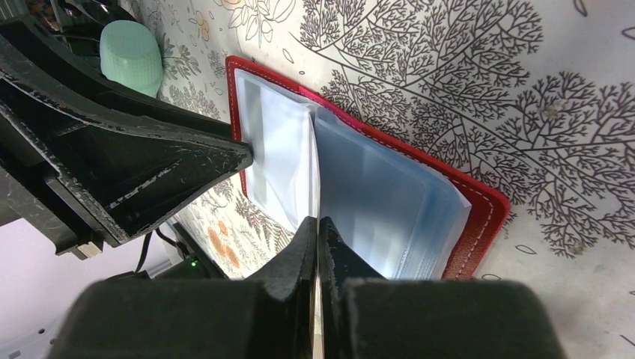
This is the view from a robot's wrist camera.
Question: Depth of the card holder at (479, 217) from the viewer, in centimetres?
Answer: 10.6 centimetres

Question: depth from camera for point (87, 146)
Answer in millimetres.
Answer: 147 millimetres

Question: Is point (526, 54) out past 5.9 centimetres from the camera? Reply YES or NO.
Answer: YES

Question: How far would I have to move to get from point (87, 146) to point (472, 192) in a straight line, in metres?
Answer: 0.163 metres

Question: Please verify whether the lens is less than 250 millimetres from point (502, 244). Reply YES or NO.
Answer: YES

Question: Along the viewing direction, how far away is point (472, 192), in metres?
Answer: 0.104 metres

